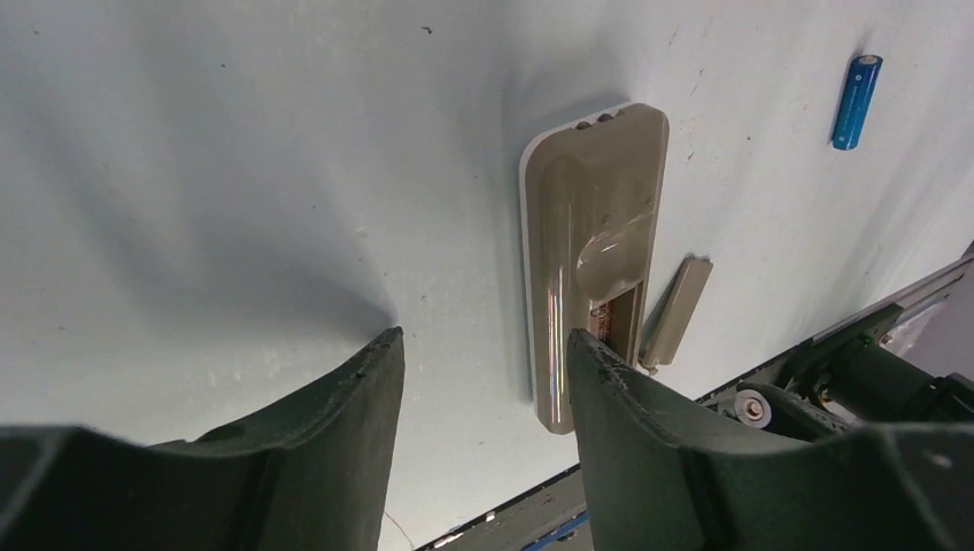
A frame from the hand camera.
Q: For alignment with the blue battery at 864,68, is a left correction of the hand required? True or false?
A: False.
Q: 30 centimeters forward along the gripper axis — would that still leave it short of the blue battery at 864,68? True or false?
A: False.
